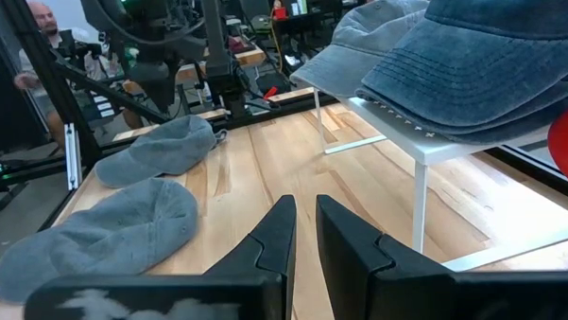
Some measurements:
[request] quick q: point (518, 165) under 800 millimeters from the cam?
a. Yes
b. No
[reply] a
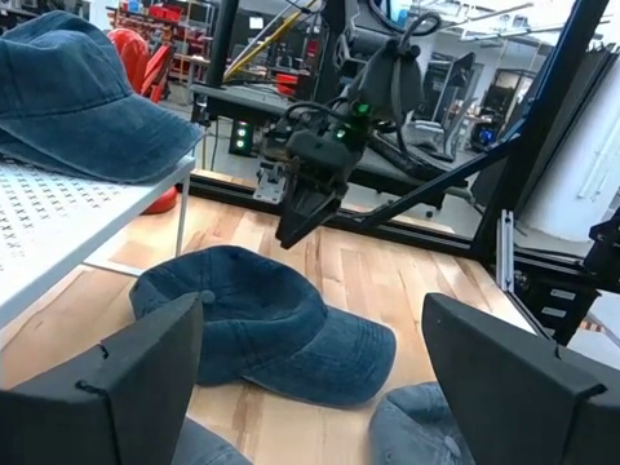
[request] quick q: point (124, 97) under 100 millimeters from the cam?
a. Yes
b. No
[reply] b
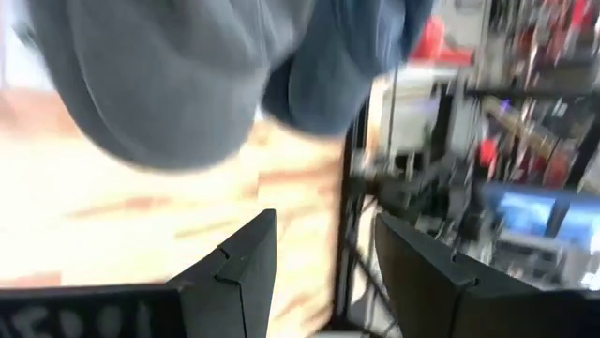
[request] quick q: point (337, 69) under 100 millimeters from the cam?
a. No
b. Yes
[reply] a
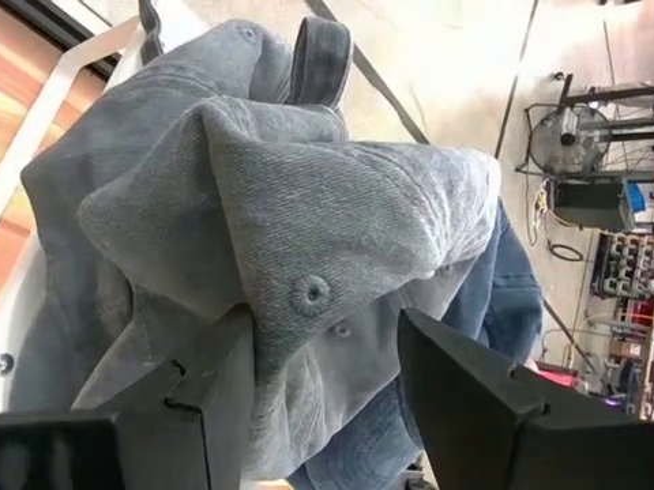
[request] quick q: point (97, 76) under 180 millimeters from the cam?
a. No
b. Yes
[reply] a
